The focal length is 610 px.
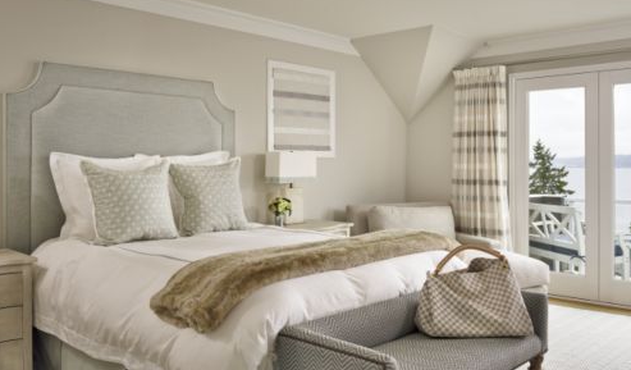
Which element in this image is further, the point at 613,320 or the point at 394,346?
the point at 613,320

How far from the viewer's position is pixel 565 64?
5142 millimetres

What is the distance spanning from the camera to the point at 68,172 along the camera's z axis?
363 centimetres

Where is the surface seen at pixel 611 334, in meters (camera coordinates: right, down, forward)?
(2.04, 1.03, 4.07)

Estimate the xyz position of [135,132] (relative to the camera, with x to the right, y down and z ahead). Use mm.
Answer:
(-1167, -338, 4089)

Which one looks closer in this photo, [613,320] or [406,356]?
[406,356]

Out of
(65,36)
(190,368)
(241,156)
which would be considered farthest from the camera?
(241,156)

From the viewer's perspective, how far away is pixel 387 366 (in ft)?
5.82

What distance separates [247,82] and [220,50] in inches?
12.7

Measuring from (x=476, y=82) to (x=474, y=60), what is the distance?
0.27 meters

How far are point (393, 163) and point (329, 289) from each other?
382 cm

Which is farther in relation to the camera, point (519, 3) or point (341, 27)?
point (341, 27)

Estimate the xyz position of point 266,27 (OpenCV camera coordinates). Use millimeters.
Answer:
(-373, -1226, 4883)

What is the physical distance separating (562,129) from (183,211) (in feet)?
11.0

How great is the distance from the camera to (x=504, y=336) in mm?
2450

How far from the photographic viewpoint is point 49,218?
372 centimetres

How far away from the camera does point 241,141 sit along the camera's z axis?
475 cm

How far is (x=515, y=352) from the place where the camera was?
2364 mm

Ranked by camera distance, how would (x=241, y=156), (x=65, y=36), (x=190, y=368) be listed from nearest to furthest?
(x=190, y=368) → (x=65, y=36) → (x=241, y=156)

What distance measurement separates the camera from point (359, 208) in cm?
540

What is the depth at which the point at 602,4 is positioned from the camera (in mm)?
4273

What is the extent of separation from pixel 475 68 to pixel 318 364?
4.23 metres

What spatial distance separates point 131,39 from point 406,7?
1899mm
